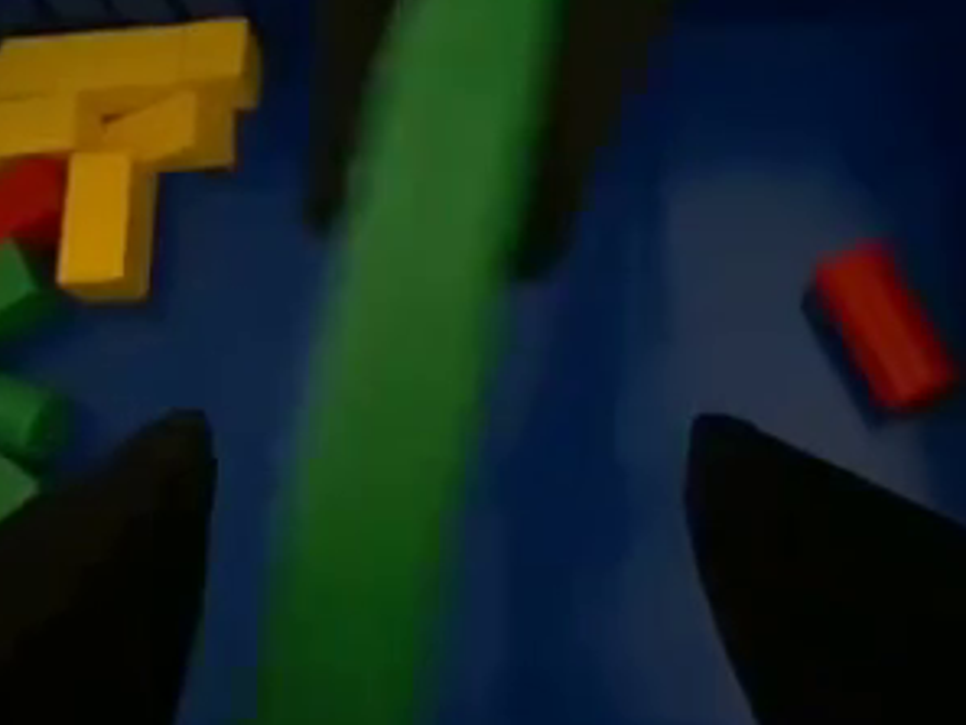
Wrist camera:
the red block located at (863, 294)_width:
0.03 metres
the red block located at (863, 294) vs the yellow block located at (112, 186) closest:
the red block
longest side of the yellow block located at (112, 186):
0.07 metres
the red block located at (863, 294) major axis length:
0.06 metres
breadth of the yellow block located at (112, 186):
0.04 metres
